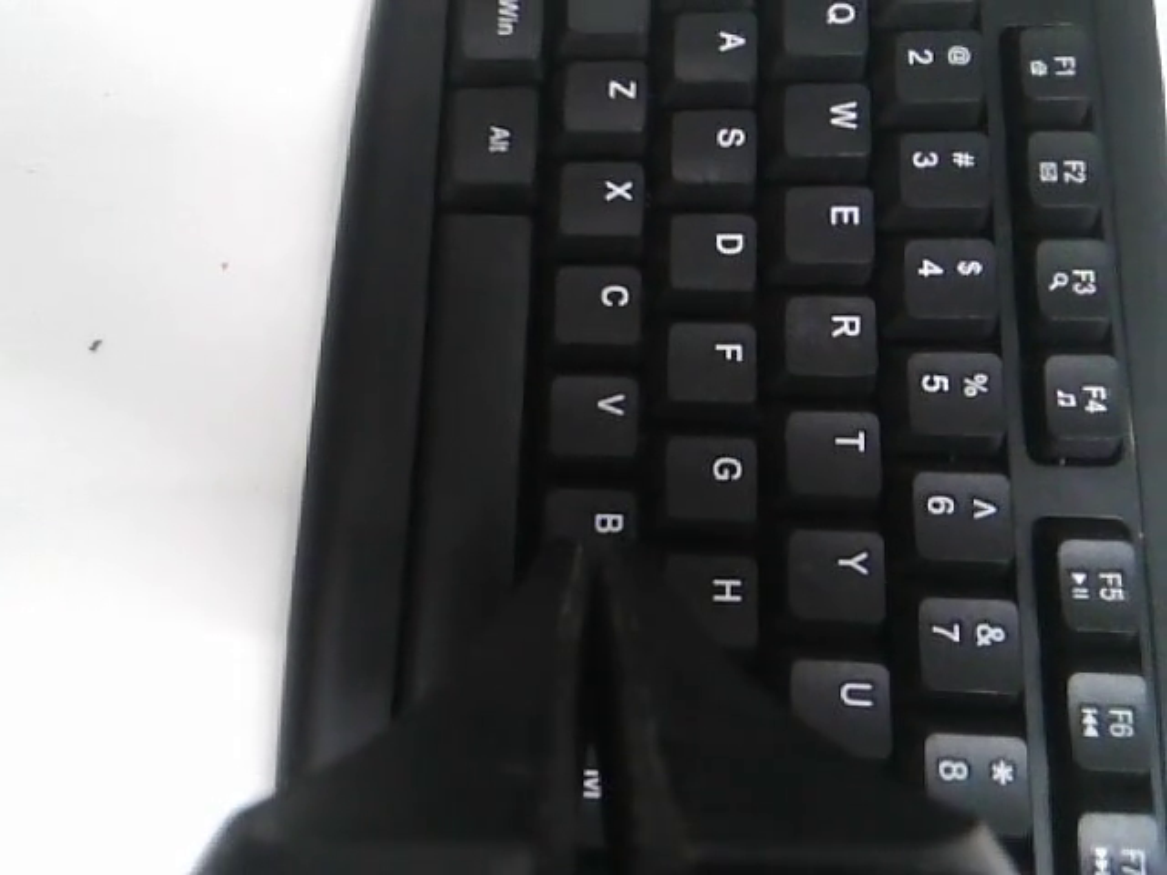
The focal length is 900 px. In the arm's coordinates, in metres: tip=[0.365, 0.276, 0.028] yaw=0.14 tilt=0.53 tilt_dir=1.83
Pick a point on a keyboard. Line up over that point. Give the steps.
Keyboard: at (772, 292)
Spot straight below the gripper: (598, 640)
Offset right in the image ≈ 0.029 m
Offset up in the image ≈ 0.057 m
Image right, in the arm's axes = (cos(yaw), sin(yaw)) = (cos(0.14), sin(0.14)) = (0.990, 0.140)
Image up, in the arm's axes = (-sin(yaw), cos(yaw)) = (-0.140, 0.990)
Move = offset right * image right + offset up * image up = 0.029 * (0.990, 0.140) + 0.057 * (-0.140, 0.990) = (0.021, 0.060) m
New position = tip + move = (0.365, 0.276) + (0.021, 0.060) = (0.386, 0.336) m
Length of the move = sqrt(0.021^2 + 0.060^2) = 0.064 m
Lined up before the move (within 0.02 m)? 0.064 >= 0.02, so no
